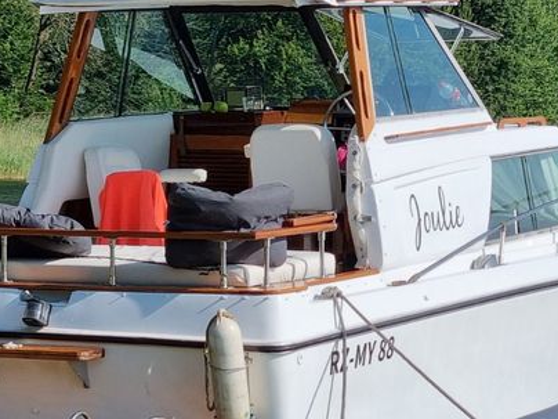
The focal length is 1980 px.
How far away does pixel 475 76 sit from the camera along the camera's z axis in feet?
192

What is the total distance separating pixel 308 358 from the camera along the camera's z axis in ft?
31.6

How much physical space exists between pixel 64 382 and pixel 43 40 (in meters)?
2.91

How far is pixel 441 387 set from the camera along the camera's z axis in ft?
35.0

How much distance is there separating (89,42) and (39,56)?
0.34m

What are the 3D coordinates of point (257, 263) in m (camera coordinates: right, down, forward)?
(-0.11, 0.27, 9.78)

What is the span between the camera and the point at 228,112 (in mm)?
12204

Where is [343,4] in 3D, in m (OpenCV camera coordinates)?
(0.35, -1.13, 10.93)

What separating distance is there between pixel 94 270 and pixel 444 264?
6.97 ft

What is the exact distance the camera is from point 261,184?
429 inches

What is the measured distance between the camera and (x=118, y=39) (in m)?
12.1

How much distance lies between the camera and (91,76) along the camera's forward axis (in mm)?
12080

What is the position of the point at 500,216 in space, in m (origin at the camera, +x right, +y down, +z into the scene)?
(1.33, 0.04, 11.89)

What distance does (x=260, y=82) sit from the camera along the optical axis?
40.6 ft

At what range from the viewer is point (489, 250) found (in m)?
11.5

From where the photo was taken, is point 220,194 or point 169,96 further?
point 169,96

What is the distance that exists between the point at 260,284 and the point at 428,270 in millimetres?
1409

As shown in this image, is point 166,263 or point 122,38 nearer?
point 166,263

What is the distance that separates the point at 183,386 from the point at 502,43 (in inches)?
2045

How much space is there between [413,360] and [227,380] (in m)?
1.47

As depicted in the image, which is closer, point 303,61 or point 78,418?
point 78,418
